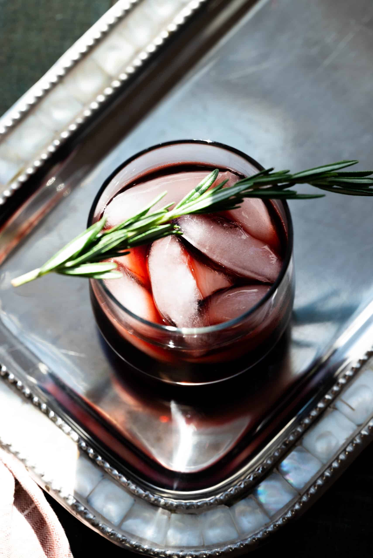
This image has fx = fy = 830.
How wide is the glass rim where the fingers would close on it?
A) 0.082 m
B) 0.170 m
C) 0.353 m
A

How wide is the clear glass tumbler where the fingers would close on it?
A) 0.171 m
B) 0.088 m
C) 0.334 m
B

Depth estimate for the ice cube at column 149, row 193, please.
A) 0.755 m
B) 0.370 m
B

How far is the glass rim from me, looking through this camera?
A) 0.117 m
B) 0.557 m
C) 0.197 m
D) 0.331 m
D

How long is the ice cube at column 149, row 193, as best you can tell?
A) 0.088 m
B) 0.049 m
B

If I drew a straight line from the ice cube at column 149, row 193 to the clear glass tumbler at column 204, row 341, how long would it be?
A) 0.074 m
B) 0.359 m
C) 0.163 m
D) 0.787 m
A

